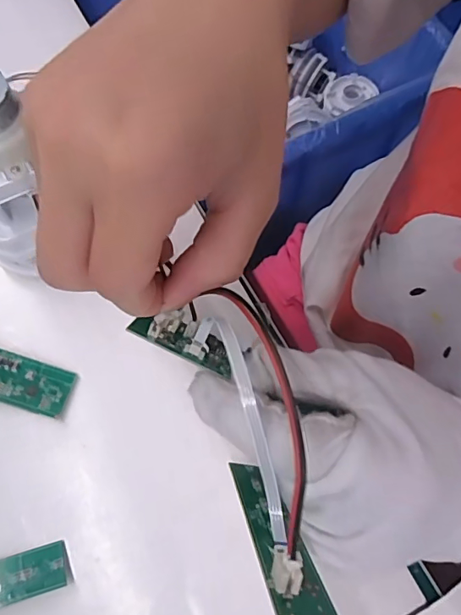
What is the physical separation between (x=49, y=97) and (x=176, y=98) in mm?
33

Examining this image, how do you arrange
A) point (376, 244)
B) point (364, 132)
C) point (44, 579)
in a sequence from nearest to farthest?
point (44, 579)
point (376, 244)
point (364, 132)

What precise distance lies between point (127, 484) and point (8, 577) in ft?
0.18

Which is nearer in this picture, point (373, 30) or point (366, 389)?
point (366, 389)

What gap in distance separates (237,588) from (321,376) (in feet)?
0.31

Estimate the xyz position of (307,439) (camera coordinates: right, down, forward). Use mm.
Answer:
(23, 40, 145)

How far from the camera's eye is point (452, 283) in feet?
0.88

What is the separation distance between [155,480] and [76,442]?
3.9 cm

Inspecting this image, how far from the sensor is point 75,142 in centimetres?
11.7

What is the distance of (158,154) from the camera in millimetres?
117

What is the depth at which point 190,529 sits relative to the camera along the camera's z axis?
0.647ft

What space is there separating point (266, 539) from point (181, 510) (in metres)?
0.06

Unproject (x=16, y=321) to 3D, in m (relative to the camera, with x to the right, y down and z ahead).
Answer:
(-0.103, 0.007, 0.230)

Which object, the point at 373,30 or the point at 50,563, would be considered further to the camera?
the point at 373,30

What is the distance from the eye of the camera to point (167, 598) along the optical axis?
0.19 metres

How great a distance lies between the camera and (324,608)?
12.4 centimetres

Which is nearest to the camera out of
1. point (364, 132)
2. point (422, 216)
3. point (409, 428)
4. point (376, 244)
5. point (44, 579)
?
point (409, 428)

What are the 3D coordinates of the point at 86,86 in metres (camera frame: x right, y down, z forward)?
(-0.037, -0.056, 0.124)

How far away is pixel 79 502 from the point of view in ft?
0.66

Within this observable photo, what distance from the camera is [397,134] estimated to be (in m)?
0.57

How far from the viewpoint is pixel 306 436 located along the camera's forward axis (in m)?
0.15

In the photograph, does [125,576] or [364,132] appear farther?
[364,132]

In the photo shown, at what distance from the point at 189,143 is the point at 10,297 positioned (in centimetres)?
15.3
